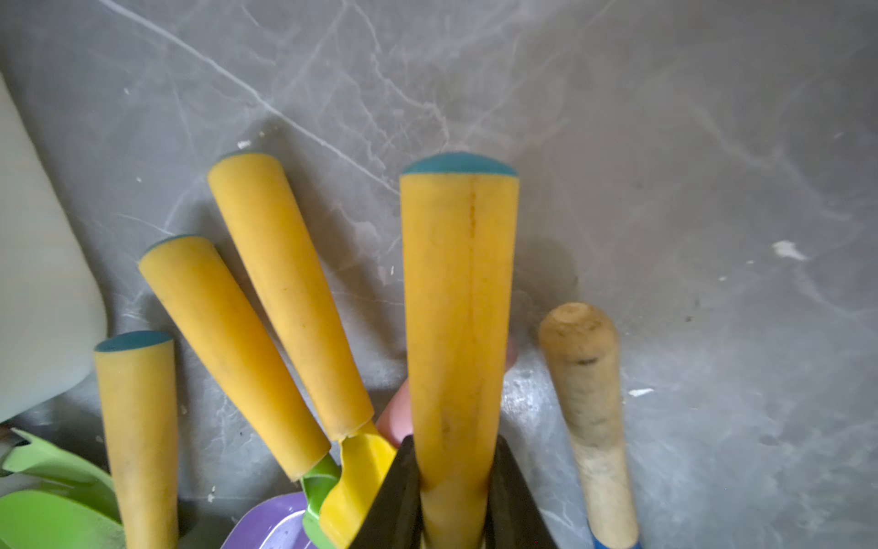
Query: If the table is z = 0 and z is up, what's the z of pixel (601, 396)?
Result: 0.030 m
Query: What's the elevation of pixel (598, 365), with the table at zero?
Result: 0.032 m
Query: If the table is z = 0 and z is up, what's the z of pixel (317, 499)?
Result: 0.026 m
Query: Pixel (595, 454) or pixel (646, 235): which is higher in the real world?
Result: pixel (595, 454)
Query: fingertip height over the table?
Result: 0.041 m
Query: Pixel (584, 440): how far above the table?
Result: 0.024 m
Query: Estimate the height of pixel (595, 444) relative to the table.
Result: 0.025 m
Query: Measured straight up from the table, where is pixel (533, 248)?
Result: 0.000 m
